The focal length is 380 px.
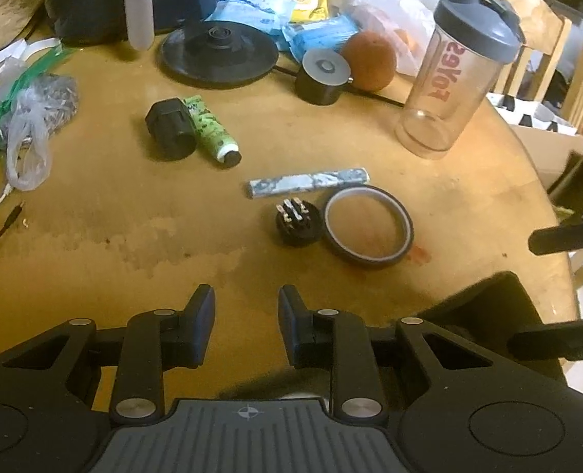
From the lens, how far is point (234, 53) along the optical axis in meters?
0.386

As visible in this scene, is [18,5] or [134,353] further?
[18,5]

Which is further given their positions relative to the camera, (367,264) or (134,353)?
(367,264)

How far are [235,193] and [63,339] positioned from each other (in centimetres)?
23.8

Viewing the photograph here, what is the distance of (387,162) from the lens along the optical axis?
36.5cm

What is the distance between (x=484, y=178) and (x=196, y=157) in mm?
303

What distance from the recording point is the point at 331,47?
41.9cm

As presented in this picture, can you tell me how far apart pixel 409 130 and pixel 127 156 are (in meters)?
0.275

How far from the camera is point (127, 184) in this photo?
294 mm

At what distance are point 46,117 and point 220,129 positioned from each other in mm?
172

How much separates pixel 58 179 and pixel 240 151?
165 mm

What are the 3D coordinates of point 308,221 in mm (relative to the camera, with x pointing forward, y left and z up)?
(290, -13, 11)

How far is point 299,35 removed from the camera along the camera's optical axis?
1.370ft

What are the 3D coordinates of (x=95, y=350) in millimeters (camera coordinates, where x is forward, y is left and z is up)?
(83, 47, -29)

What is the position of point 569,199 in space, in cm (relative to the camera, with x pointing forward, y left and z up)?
(62.6, -57.2, 6.2)

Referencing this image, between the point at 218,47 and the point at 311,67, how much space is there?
0.108 m

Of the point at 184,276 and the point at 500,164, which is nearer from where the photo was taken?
the point at 184,276

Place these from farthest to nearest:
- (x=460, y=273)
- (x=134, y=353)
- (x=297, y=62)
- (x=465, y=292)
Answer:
(x=297, y=62)
(x=460, y=273)
(x=465, y=292)
(x=134, y=353)

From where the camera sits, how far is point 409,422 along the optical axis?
59 mm

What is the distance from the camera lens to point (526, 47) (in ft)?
1.967

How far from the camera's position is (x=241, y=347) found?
245 millimetres

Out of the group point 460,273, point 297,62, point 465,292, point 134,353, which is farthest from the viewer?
point 297,62

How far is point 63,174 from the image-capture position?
0.941 feet
